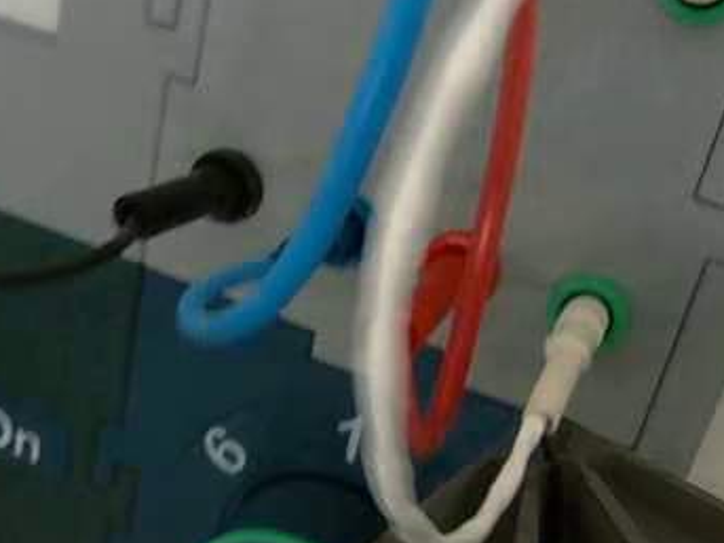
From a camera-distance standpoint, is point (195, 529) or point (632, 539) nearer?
point (632, 539)

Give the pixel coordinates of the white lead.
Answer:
(437, 138)

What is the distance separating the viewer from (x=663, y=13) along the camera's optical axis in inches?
5.20

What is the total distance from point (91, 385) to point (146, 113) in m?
0.060

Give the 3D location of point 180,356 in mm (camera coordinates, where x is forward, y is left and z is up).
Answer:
(184, 35, -17)

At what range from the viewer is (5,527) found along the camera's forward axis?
8.52 inches

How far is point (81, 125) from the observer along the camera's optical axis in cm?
17.8

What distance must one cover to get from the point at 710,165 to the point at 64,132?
0.391ft

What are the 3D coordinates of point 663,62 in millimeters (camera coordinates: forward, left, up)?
(134, -46, 32)

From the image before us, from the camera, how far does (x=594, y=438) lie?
122 millimetres

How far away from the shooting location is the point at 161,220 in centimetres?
14.5

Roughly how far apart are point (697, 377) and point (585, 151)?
0.139 ft

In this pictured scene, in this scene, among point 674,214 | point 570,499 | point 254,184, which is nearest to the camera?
point 570,499

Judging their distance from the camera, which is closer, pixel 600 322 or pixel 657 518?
pixel 657 518

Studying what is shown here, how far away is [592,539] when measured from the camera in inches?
4.07

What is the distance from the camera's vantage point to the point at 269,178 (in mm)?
165

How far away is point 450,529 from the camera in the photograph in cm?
9.2

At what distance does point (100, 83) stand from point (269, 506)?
8.5 centimetres
